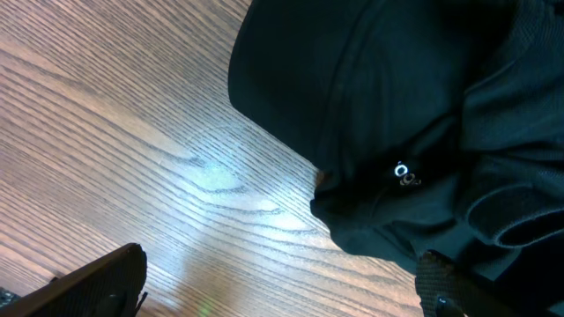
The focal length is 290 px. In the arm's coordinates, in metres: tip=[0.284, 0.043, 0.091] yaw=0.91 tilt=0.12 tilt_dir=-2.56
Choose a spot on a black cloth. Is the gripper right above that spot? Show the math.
Black cloth: pixel (416, 83)
Spot straight below the gripper: (298, 153)
Offset right in the picture ≈ 0.060 m
Offset up in the picture ≈ 0.047 m
Picture right, in the arm's axes = (cos(yaw), sin(yaw)) = (cos(0.91), sin(0.91)) = (0.614, 0.790)
Picture up, in the arm's axes = (-sin(yaw), cos(yaw)) = (-0.790, 0.614)
Move = offset right · picture right + offset up · picture up = 0.060 · (0.614, 0.790) + 0.047 · (-0.790, 0.614) = (0.000, 0.076) m
Target = tip + move = (0.284, 0.043) + (0.000, 0.076) = (0.284, 0.119) m
Length of the move = √(0.000² + 0.076²) = 0.076 m
Lined up (within 0.02 m)? 0.076 ≥ 0.02, so no
